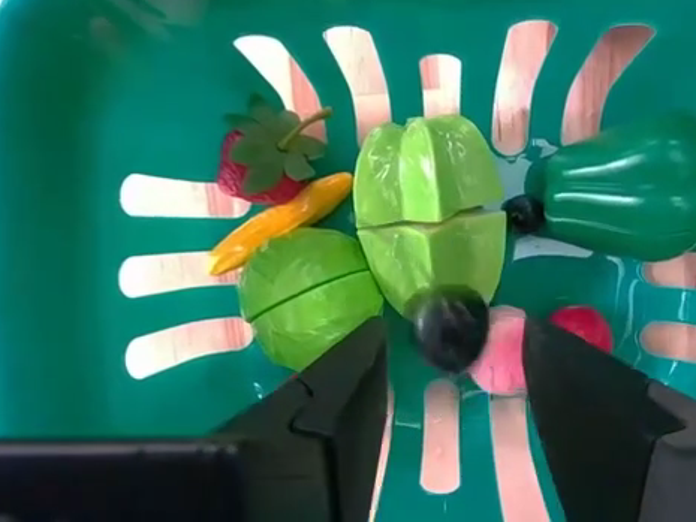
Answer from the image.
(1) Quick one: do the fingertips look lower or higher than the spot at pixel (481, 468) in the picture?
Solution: Higher.
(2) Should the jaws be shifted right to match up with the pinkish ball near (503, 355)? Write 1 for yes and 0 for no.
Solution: 1
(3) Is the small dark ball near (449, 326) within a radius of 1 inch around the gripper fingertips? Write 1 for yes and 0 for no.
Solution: 1
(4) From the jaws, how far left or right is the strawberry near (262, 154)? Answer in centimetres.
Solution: Left 6.6 centimetres.
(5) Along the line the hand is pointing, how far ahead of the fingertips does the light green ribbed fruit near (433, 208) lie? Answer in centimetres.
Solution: 3.4 centimetres.
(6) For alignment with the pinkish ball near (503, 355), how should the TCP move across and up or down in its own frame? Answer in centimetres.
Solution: Right 1.4 centimetres, then down 2.0 centimetres.
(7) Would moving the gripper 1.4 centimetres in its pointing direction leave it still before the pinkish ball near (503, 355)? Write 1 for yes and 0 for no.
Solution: 1
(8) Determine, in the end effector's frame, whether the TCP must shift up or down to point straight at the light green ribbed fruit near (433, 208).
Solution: Up.
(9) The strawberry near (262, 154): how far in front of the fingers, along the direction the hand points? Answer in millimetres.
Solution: 75 millimetres.
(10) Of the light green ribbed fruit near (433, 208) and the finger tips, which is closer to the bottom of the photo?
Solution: The finger tips.
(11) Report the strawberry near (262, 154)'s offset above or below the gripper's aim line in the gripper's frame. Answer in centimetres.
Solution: Up 3.1 centimetres.
